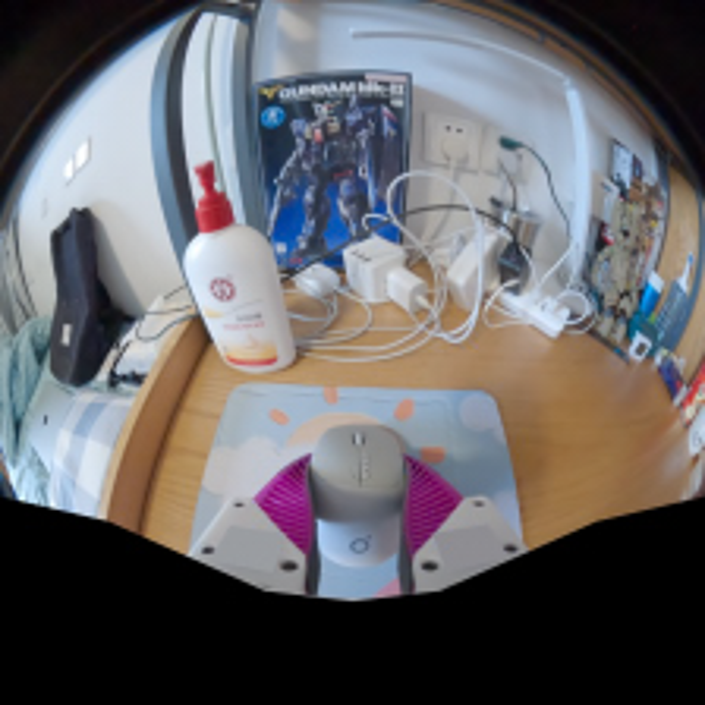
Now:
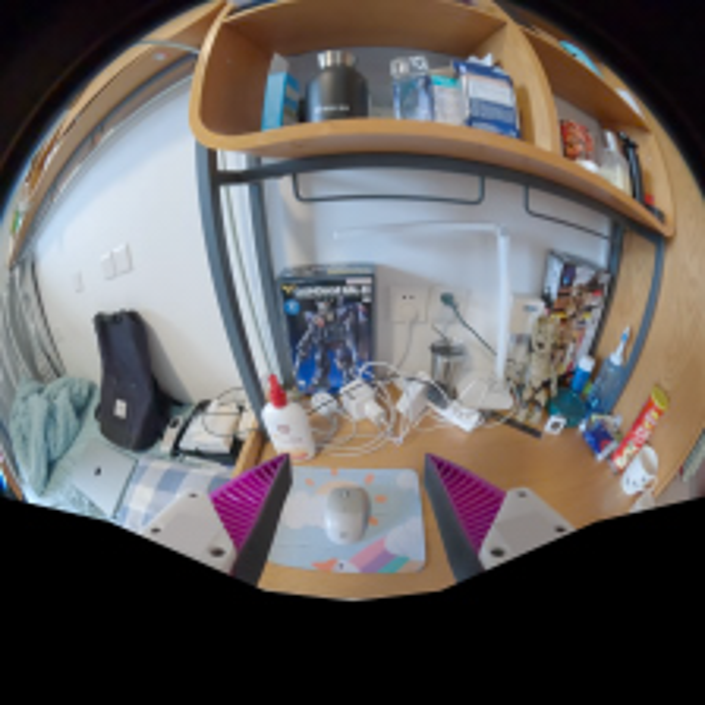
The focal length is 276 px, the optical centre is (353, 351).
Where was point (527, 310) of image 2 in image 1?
[603, 187]
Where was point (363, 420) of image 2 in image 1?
[385, 303]
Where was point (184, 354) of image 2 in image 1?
[133, 246]
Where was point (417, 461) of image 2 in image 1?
[486, 377]
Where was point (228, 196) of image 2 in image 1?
[209, 37]
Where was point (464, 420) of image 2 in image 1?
[549, 315]
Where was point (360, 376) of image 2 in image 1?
[380, 229]
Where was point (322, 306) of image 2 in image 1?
[323, 110]
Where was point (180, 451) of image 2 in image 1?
[117, 378]
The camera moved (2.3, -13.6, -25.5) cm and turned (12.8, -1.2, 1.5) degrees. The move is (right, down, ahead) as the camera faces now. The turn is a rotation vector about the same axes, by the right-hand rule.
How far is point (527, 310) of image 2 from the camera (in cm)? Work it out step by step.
In image 1: (603, 187)
Lens distortion: too large to triangulate
Depth ~ 53.2 cm
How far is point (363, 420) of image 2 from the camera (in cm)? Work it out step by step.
In image 1: (385, 303)
Lens distortion: small
Without the rotation = (385, 303) rotated by (-12.8, 1.2, -1.5) degrees = (390, 364)
Shift in y = 364 - 420 = -56 px
Pixels from centre = 364 - 351 = 13 px
Depth = (focal length * move down - pixels from centre * move ahead) / shift = (276 * (-13.6) - 13 * (-25.5)) / (-56) = (-3753.6 - (-331.5)) / (-56) = -3422.1 / (-56) = 61.1 cm
